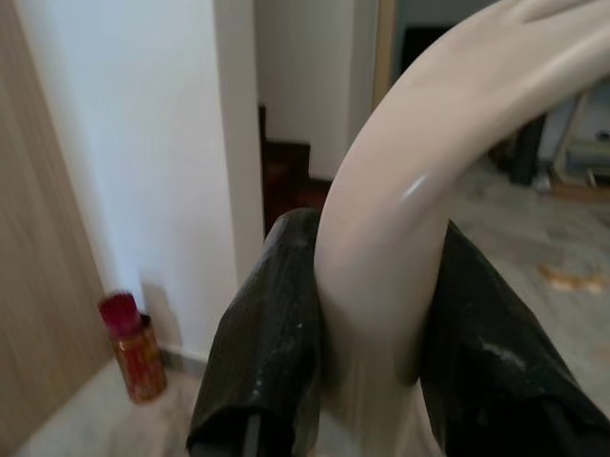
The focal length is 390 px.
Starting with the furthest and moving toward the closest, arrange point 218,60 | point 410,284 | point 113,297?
point 113,297 → point 218,60 → point 410,284

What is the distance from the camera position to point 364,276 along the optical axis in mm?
58

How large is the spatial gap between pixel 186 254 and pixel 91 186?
0.903ft

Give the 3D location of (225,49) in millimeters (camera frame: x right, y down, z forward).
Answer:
(-139, -310, 684)

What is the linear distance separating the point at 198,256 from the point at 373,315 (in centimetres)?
85.6

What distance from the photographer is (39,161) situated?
837 mm

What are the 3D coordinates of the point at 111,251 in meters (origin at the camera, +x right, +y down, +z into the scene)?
(-0.484, 0.072, 0.969)

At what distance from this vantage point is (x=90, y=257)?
3.252 feet

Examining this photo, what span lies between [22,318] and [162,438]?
1.371 ft

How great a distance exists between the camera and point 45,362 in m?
0.908

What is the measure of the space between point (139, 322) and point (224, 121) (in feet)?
1.719

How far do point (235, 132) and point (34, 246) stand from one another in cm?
52.1

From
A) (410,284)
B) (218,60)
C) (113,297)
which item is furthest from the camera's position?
(113,297)

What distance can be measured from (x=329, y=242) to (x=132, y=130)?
2.769 feet

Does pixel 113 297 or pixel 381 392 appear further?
pixel 113 297

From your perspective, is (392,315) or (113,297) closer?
(392,315)

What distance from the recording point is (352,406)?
0.235 feet

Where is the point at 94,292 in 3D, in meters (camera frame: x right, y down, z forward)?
(-0.558, 0.186, 1.024)

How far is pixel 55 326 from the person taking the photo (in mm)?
922

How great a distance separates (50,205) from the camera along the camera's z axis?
2.858 ft

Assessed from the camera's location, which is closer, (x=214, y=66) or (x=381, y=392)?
(x=381, y=392)

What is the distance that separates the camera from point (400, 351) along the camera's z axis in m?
0.066

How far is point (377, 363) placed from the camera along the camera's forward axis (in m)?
0.066
